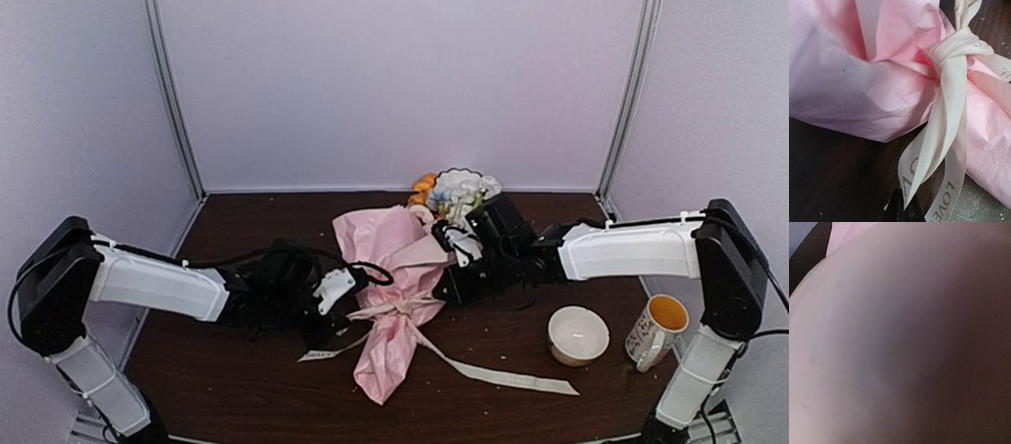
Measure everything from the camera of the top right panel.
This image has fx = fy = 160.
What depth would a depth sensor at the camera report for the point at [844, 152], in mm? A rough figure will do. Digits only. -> 149
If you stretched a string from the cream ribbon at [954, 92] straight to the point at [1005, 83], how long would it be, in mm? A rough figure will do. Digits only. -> 37
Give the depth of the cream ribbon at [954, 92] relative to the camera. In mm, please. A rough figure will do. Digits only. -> 74
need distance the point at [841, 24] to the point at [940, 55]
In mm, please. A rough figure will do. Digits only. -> 49
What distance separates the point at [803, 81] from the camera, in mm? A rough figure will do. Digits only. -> 65
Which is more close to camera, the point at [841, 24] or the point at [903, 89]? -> point at [841, 24]
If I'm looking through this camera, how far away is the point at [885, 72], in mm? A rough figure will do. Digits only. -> 73
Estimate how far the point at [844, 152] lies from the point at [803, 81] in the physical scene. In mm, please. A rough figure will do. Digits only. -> 102
